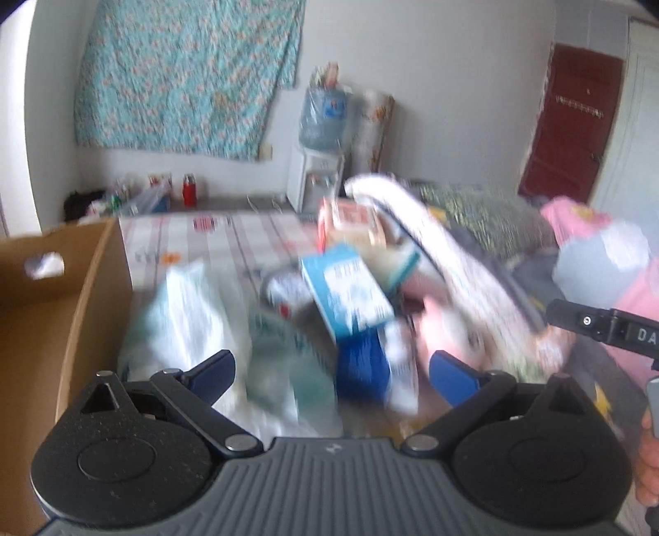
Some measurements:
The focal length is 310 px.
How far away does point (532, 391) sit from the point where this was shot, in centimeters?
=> about 8.0 cm
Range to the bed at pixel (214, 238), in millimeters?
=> about 528 mm
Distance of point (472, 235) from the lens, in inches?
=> about 21.1 in
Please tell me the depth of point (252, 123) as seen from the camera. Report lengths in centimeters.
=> about 163.2 cm
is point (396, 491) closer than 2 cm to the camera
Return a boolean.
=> false
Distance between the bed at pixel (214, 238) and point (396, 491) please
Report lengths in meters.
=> about 0.544 m
